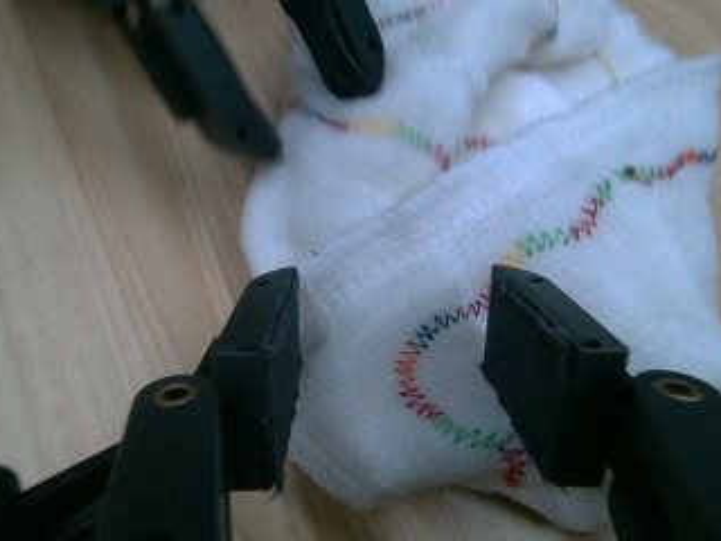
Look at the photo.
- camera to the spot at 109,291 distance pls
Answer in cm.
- 12.1cm
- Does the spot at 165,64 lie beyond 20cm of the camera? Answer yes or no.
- No
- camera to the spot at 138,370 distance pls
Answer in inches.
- 4.5in
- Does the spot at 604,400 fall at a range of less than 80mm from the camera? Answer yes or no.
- Yes
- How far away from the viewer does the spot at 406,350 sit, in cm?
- 9.1cm
